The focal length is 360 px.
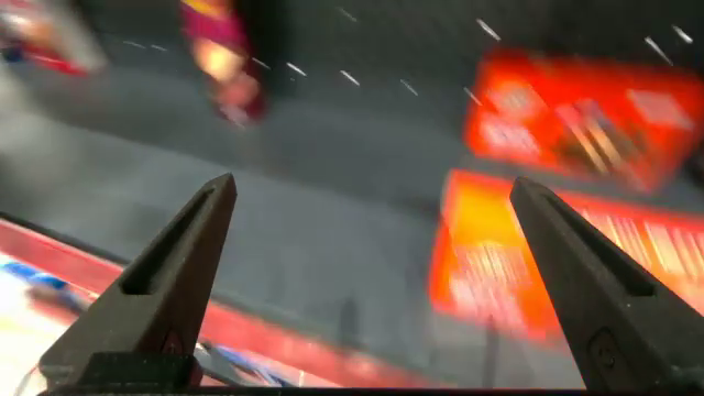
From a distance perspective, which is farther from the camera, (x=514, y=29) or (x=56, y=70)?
(x=56, y=70)

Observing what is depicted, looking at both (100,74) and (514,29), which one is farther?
(100,74)

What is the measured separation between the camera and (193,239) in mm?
90

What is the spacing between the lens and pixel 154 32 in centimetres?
50.7

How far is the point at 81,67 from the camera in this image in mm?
545

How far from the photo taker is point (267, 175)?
1.286 feet

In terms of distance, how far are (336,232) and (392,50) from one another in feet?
0.762

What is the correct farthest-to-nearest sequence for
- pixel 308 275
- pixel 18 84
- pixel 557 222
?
1. pixel 18 84
2. pixel 308 275
3. pixel 557 222

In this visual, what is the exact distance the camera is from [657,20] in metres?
0.323

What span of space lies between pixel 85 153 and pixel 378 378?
40.7 centimetres

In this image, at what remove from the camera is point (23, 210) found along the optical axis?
14.22 inches

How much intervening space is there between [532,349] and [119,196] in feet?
1.334

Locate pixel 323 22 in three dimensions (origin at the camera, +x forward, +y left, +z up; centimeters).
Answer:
(42.3, 2.9, 20.6)

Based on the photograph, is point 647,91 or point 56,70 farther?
point 56,70

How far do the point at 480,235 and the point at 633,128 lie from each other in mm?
234

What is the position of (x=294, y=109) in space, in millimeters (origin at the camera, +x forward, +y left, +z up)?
(457, 69, 111)

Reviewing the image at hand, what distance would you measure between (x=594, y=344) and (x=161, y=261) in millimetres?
102

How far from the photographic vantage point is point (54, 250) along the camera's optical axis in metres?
0.339

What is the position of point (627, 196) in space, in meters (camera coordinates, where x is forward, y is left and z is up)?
(0.348, -0.273, 0.000)

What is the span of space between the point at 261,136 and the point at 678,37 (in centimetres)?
42.6

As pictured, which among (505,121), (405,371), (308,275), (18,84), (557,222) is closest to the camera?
(557,222)

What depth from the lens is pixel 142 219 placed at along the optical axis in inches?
13.99

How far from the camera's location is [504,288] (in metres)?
0.246
